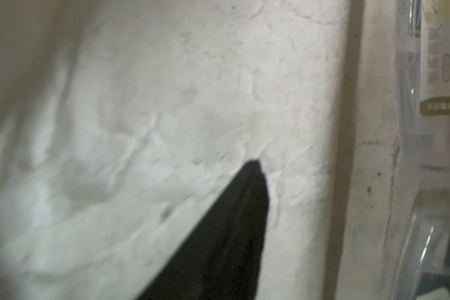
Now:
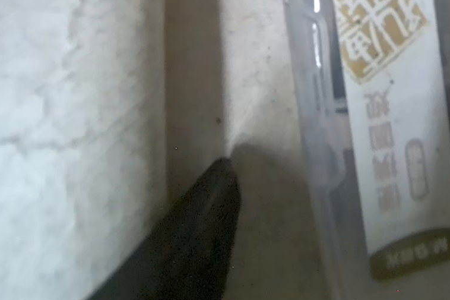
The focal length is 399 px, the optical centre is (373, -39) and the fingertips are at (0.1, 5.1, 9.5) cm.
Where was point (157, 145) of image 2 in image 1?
[349, 34]
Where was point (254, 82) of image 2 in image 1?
[372, 21]
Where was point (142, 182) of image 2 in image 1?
[345, 47]
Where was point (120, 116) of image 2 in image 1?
[343, 17]
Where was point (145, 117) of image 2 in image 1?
[349, 20]
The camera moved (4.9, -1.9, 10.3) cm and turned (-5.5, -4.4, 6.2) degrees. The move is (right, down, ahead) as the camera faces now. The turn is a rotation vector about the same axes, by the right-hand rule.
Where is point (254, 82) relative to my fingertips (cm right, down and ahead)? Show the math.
Same point in image 1: (372, 21)
Lens distortion: small
With the camera's turn undone = (372, 21) rotated by (5.5, 4.4, -6.2) degrees = (407, -19)
Disparity in x = 407 − 254 = 153 px
Pixels from centre = 407 − 373 = 34 px
Depth = (focal length × move right − pixels from centre × move ahead) / disparity = (399 × 4.9 − 34 × 10.3) / 153 = (1955.1 − 350.2) / 153 = 1604.9 / 153 = 10.5 cm
Right of the camera ≈ -3.1 cm
Down from the camera ≈ 3.0 cm
From the fingertips = (right, down, depth) − fingertips = (-3.1, 3.0, 10.5) − (0.1, 5.1, 9.5) = (-3.2, -2.1, 1.0) cm
Between the fingers? no
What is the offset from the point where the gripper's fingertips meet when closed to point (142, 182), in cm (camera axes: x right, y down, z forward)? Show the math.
Same point in image 1: (345, 47)
Lens distortion: small
With the camera's turn undone = (345, 47) rotated by (5.5, 4.4, -6.2) degrees = (383, 8)
Disparity in x = 383 − 142 = 241 px
Pixels from centre = 383 − 373 = 10 px
Depth = (focal length × move right − pixels from centre × move ahead) / disparity = (399 × 4.9 − 10 × 10.3) / 241 = (1955.1 − 103) / 241 = 1852.1 / 241 = 7.7 cm
Right of the camera ≈ -4.5 cm
Down from the camera ≈ 4.0 cm
From the fingertips = (right, down, depth) − fingertips = (-4.5, 4.0, 7.7) − (0.1, 5.1, 9.5) = (-4.6, -1.1, -1.8) cm
Between the fingers? maybe
